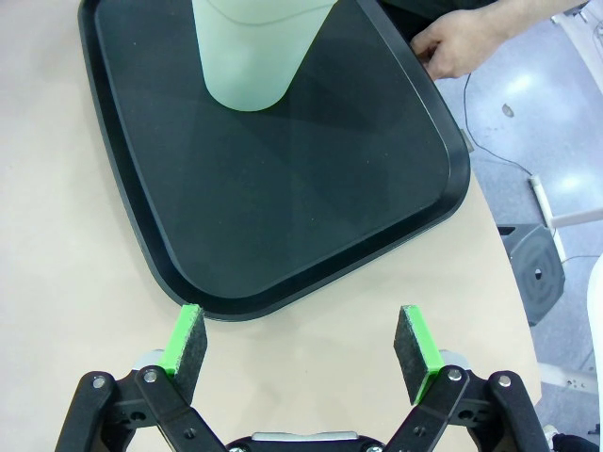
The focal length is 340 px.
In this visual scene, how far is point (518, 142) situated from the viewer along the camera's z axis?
1.30 metres

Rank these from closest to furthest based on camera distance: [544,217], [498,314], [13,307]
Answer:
[13,307] < [498,314] < [544,217]

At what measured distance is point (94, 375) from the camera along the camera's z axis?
0.287ft

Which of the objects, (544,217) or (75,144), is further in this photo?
(544,217)

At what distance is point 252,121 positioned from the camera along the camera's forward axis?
9.66 inches

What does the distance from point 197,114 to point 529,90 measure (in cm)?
182.7

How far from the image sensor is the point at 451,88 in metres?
1.25

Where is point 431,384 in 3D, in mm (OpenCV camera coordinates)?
(39, 46, 91)

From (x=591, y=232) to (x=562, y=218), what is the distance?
0.61m

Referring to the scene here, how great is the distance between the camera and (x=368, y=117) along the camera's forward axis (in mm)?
266

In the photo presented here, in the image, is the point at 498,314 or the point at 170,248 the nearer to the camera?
the point at 170,248

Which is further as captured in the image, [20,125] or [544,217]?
[544,217]

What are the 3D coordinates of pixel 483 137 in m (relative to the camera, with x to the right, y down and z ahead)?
(0.759, -0.401, 1.248)

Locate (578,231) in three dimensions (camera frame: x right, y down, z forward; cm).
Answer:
(146.8, -1.4, 138.9)

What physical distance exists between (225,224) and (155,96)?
0.12 m

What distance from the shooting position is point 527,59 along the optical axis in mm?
1434

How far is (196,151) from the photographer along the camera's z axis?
233mm

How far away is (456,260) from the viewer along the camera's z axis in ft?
0.89

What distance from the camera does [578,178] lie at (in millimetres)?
1397

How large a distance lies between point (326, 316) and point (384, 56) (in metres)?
0.23

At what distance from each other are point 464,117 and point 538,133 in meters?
0.51

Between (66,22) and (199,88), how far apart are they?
0.564ft

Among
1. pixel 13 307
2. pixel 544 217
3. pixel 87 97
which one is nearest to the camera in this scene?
pixel 13 307
